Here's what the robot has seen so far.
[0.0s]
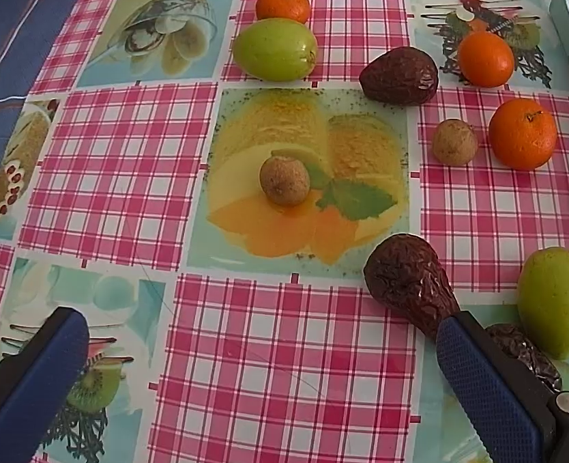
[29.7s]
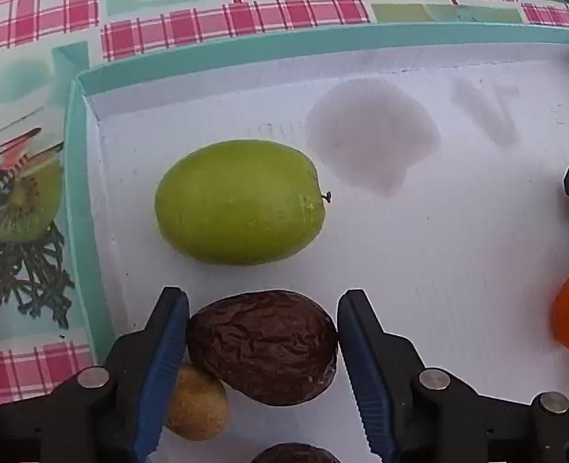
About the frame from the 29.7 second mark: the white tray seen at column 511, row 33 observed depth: 17 cm.
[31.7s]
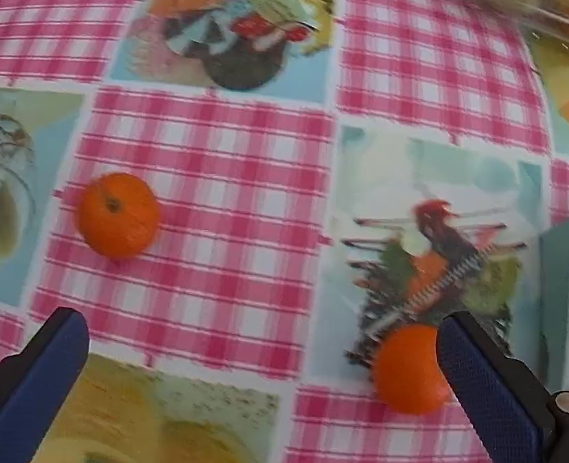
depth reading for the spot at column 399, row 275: 18 cm.
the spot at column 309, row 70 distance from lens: 20 cm.
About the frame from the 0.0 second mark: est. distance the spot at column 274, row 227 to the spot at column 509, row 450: 16 cm.
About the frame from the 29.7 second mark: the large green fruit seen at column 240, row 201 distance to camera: 11 cm.
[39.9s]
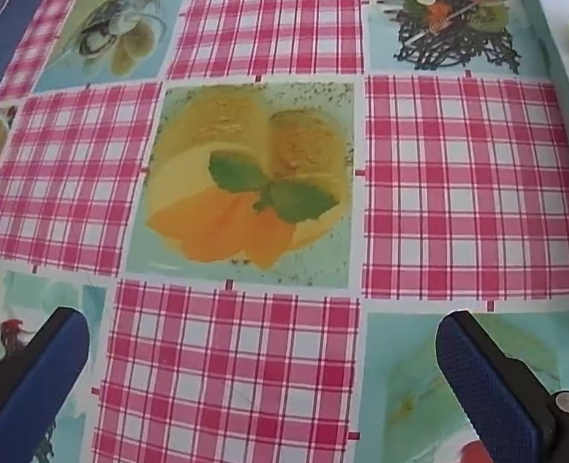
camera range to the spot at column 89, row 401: 19 cm.
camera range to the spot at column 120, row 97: 24 cm.
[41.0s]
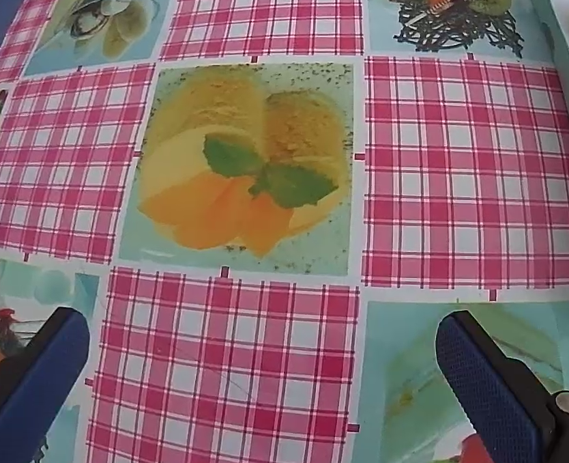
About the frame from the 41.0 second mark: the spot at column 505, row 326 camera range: 17 cm.
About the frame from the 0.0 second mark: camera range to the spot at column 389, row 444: 17 cm.
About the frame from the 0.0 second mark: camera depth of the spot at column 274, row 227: 22 cm.
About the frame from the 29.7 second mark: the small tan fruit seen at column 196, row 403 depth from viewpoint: 11 cm.
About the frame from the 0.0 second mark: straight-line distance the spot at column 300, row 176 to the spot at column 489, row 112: 12 cm.
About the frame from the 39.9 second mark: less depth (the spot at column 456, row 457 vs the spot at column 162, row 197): The spot at column 456, row 457.
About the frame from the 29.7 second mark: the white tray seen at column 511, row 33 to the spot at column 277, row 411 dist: 20 cm.
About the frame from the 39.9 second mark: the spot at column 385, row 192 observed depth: 20 cm.
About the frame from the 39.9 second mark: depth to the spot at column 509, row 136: 20 cm.
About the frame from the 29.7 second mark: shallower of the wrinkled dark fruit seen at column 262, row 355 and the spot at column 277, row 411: The wrinkled dark fruit seen at column 262, row 355.
